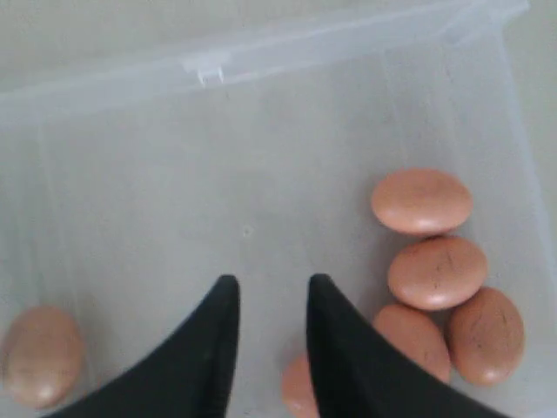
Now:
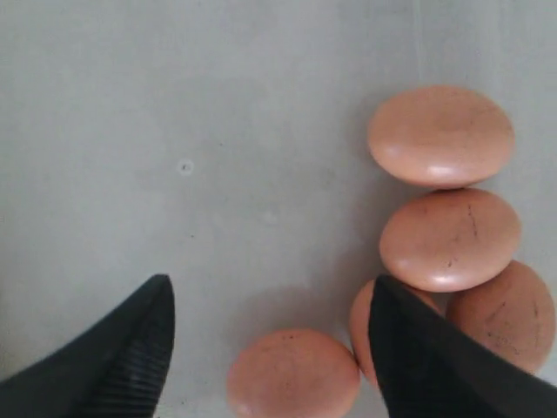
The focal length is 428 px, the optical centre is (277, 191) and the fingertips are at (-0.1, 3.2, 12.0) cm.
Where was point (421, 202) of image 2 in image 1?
[413, 247]
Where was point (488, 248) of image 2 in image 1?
[462, 273]
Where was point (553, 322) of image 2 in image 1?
[519, 327]
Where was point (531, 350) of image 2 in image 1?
[504, 349]
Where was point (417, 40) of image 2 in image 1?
[400, 140]
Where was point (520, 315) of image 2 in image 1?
[493, 322]
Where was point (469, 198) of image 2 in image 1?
[445, 241]
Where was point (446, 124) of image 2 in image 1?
[424, 191]
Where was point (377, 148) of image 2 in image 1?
[379, 211]
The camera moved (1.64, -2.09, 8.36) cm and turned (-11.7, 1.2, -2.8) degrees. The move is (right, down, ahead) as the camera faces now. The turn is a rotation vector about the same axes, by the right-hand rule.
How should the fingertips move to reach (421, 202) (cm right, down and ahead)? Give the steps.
In image 1: (413, 247)
Lens distortion: small
With the camera's turn undone = (413, 247) rotated by (11.7, -1.2, 2.8) degrees = (402, 165)
Shift in y = 165 - 202 = -37 px
Pixels from centre = 165 - 191 = -26 px
Depth = (focal length * move down - pixels from centre * move ahead) / shift = (428 * (-2.09) - (-26) * 8.36) / (-37) = (-894.52 - (-217.36)) / (-37) = -677.16 / (-37) = 18.3 cm
Right of the camera = (x - centre x) * depth / focal length = (421 - 277) * 18.3 / 428 = 6.2 cm
Down from the camera = (y - centre y) * depth / focal length = (202 - 191) * 18.3 / 428 = 0.5 cm
From the fingertips = (right, down, depth) - fingertips = (6.2, 0.5, 18.3) - (-0.1, 3.2, 12.0) = (6.3, -2.7, 6.3) cm
Is that point where the fingertips would close? no
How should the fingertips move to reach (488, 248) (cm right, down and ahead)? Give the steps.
In image 1: (462, 273)
Lens distortion: small
With the camera's turn undone = (462, 273) rotated by (11.7, -1.2, 2.8) degrees = (446, 193)
Shift in y = 193 - 248 = -55 px
Pixels from centre = 193 - 191 = 2 px
Depth = (focal length * move down - pixels from centre * move ahead) / shift = (428 * (-2.09) - 2 * 8.36) / (-55) = (-894.52 - 16.72) / (-55) = -911.24 / (-55) = 16.6 cm
Right of the camera = (x - centre x) * depth / focal length = (488 - 277) * 16.6 / 428 = 8.2 cm
Down from the camera = (y - centre y) * depth / focal length = (248 - 191) * 16.6 / 428 = 2.2 cm
From the fingertips = (right, down, depth) - fingertips = (8.2, 2.2, 16.6) - (-0.1, 3.2, 12.0) = (8.3, -1.0, 4.6) cm
Is that point where the fingertips would close? no
